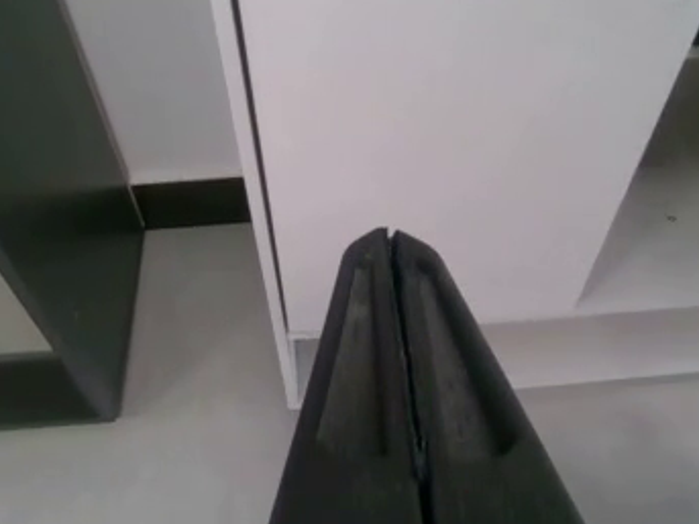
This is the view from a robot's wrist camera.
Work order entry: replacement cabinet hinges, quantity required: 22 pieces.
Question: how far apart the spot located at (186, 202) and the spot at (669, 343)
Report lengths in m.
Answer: ~0.397 m

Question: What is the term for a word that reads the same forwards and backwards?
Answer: Such a word is called a palindrome.

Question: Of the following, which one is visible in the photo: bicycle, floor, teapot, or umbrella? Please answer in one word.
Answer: Floor

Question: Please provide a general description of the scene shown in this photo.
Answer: The photo looks down past a pair of dark, tapered gripper fingers toward a white piece of furniture standing on a pale grey floor. A dark, frame-like structure stands on the left, and an open white compartment is visible on the right.

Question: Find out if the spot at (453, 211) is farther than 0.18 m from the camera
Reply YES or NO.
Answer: YES

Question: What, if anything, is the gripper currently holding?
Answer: Nothing; it is empty.

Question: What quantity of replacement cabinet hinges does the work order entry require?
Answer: 22 pieces

